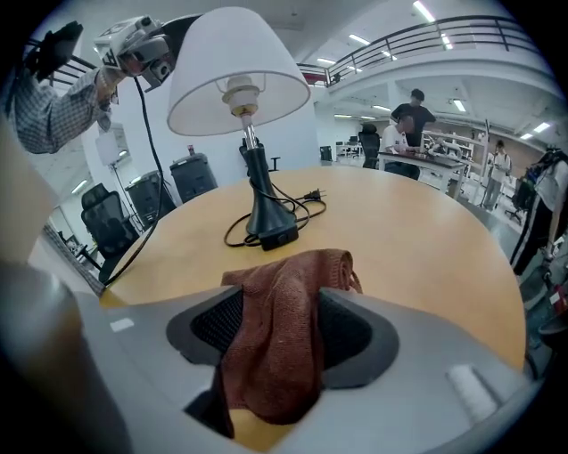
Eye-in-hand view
lens-to-pixel [286, 149] distance (metres): 2.42
line length pixel [193, 156] to pixel [234, 245] (metres): 1.99
farther from camera (pixel [210, 285] vs pixel [277, 159]): pixel [277, 159]
pixel [209, 143] vs pixel [193, 156] closest: pixel [193, 156]
more distant of pixel [351, 204] / pixel [234, 245]: pixel [351, 204]
straight-line distance pixel [286, 149] to pixel [351, 204] (metres): 2.61
distance between pixel [210, 285] and pixel [209, 143] (metres): 2.52
